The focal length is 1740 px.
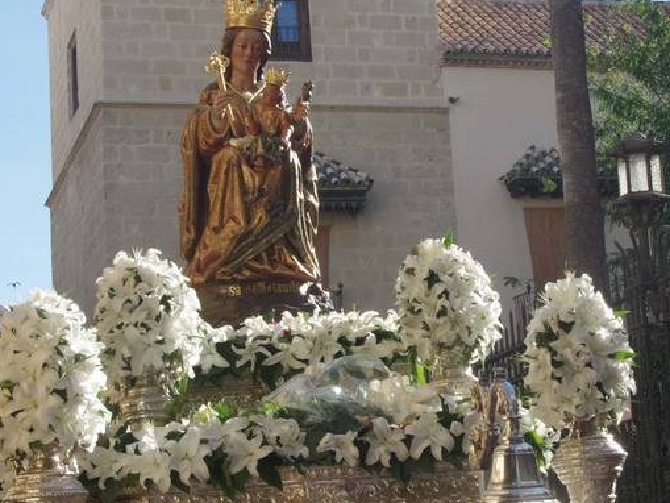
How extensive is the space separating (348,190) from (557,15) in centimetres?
1347

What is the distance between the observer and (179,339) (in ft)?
24.8

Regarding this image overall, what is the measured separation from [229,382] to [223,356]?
13 centimetres

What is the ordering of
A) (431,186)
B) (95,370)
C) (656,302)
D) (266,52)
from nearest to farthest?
(95,370), (656,302), (266,52), (431,186)

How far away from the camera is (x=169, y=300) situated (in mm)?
7568

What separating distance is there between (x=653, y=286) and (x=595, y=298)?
1697 millimetres

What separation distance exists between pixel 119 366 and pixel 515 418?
67.5 inches

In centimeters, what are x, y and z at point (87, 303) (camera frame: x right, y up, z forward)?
(-415, -87, 2976)

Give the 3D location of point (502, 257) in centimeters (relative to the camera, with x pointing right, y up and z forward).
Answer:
(290, -10, 3004)

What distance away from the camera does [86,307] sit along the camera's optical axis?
28203 mm

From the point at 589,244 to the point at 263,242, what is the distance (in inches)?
175

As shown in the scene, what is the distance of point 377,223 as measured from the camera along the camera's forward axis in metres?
29.2

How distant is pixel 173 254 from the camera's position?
94.3 feet

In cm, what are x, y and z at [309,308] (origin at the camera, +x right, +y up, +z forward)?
(-15, -35, 1070)

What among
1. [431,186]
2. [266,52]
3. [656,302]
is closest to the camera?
[656,302]

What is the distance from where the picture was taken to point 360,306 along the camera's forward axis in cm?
2847

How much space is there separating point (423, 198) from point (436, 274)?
2149 cm

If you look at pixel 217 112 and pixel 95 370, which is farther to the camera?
pixel 217 112

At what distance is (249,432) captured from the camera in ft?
22.6

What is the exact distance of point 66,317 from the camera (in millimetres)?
7042

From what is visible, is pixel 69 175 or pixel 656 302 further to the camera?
pixel 69 175

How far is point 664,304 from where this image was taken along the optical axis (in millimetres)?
9581
